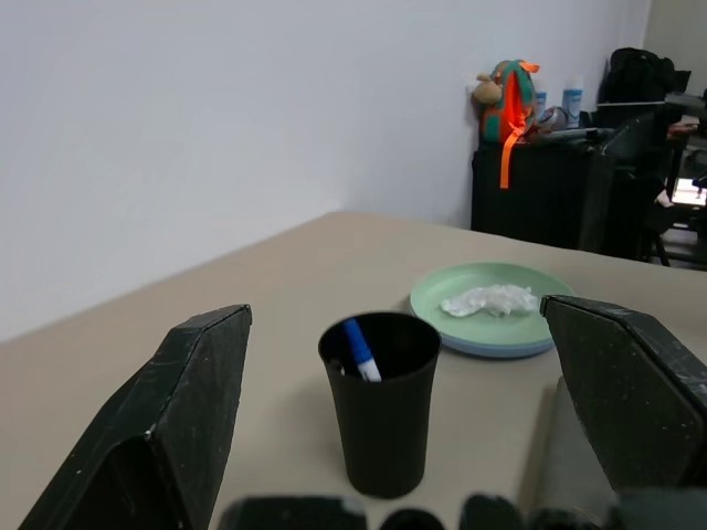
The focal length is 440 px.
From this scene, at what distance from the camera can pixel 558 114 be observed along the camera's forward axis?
1253mm

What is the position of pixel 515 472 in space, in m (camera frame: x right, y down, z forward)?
(0.115, 0.145, 0.307)

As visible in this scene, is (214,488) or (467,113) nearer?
(214,488)

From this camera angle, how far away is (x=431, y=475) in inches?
12.18

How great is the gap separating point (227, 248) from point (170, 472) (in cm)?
74.7

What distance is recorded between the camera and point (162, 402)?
0.06m

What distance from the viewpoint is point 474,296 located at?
529 millimetres

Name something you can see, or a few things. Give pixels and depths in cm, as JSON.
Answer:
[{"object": "mint green plate", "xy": [486, 322], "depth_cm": 48.8}]

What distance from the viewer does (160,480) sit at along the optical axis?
0.203 ft

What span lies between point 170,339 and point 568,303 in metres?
0.08

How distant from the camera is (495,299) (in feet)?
1.70

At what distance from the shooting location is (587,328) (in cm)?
8.7

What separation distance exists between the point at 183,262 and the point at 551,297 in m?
0.70

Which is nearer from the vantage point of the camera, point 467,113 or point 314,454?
point 314,454

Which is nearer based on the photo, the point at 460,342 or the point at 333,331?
the point at 333,331

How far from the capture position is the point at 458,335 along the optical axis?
471 mm

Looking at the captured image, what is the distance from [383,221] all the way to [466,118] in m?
0.55

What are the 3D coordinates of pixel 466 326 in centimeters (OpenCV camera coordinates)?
(12.6, 6.5, 48.7)
